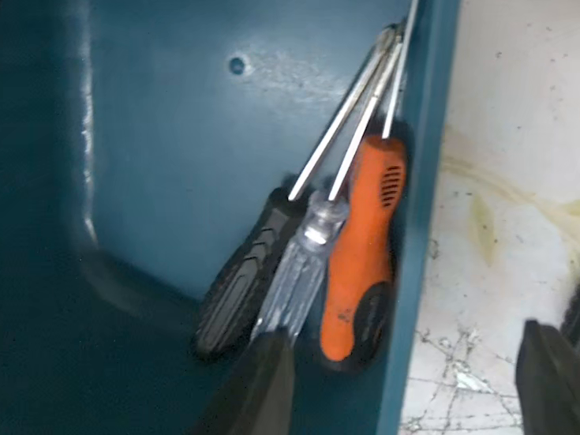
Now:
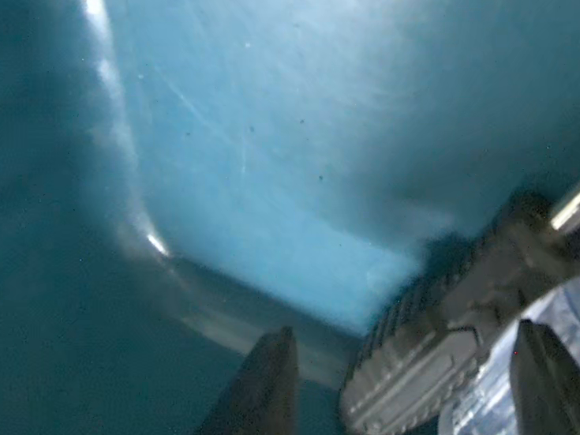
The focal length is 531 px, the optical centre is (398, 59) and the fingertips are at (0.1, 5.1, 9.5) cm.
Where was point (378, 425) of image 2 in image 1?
[210, 338]
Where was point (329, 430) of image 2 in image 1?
[189, 358]
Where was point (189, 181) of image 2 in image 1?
[120, 207]
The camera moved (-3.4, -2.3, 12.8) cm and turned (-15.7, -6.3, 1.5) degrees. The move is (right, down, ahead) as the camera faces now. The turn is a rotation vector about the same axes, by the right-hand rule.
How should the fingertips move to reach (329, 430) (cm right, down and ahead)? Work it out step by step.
In image 1: (189, 358)
Lens distortion: small
Without the rotation = (189, 358) rotated by (15.7, 6.3, -1.5) degrees = (277, 186)
Parallax in y = 186 - 430 = -244 px
Pixels from centre = 186 - 59 = 127 px
Depth = (focal length × move down - pixels from centre × move ahead) / parallax = (531 × (-2.3) - 127 × 12.8) / (-244) = (-1221.3 - 1625.6) / (-244) = -2846.9 / (-244) = 11.7 cm
Right of the camera ≈ -1.5 cm
Down from the camera ≈ 7.6 cm
Offset = (right, down, depth) - fingertips = (-1.5, 7.6, 11.7) - (0.1, 5.1, 9.5) = (-1.6, 2.5, 2.2) cm
Would closing now pinch that exact spot? no
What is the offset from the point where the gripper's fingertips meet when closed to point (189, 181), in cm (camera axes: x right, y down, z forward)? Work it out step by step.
In image 1: (120, 207)
Lens distortion: small, but non-square pixels can throw off triangulation
Estimated depth ≈ 12.1 cm
Right of the camera ≈ -4.8 cm
Down from the camera ≈ 2.6 cm
Offset = (right, down, depth) - fingertips = (-4.8, 2.6, 12.1) - (0.1, 5.1, 9.5) = (-4.9, -2.5, 2.6) cm
Would closing now pinch that exact spot? no
